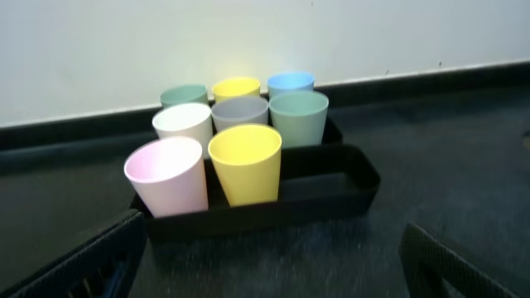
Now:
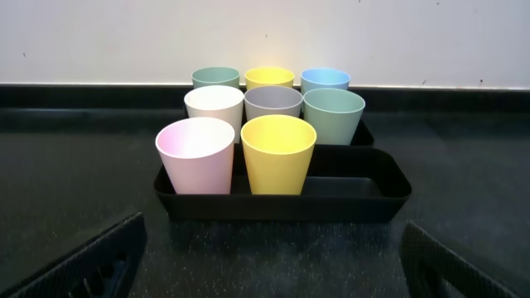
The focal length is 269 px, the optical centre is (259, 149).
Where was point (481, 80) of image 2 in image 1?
[440, 62]
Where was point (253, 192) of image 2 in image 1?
[231, 204]
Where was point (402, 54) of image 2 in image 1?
[361, 48]
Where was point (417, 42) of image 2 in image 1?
[373, 35]
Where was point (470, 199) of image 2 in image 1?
[441, 178]
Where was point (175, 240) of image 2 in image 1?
[157, 264]
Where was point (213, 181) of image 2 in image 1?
[187, 200]
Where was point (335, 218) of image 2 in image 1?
[313, 217]
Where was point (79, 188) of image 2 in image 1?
[58, 226]
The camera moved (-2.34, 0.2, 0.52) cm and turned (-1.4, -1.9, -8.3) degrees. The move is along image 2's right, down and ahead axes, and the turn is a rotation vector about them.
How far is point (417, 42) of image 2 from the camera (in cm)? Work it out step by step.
Match in image 1: (373, 35)
Lens distortion: small
With the camera's turn undone = (373, 35) rotated by (1.4, 1.9, 8.3) degrees = (401, 44)
Disparity in x = 401 - 417 = -16 px
Pixels from centre = 401 - 259 = 142 px
Depth = (focal length * move right - pixels from centre * move ahead) / disparity = (269 * (-2.34) - 142 * 0.52) / (-16) = (-629.46 - 73.84) / (-16) = -703.3 / (-16) = 44.0 cm
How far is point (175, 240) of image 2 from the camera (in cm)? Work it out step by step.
Match in image 1: (157, 264)
Lens distortion: small
With the camera's turn undone = (157, 264) rotated by (1.4, 1.9, 8.3) degrees = (153, 240)
Disparity in x = 153 - 175 = -22 px
Pixels from centre = 153 - 259 = -106 px
Depth = (focal length * move right - pixels from centre * move ahead) / disparity = (269 * (-2.34) - (-106) * 0.52) / (-22) = (-629.46 - (-55.12)) / (-22) = -574.34 / (-22) = 26.1 cm
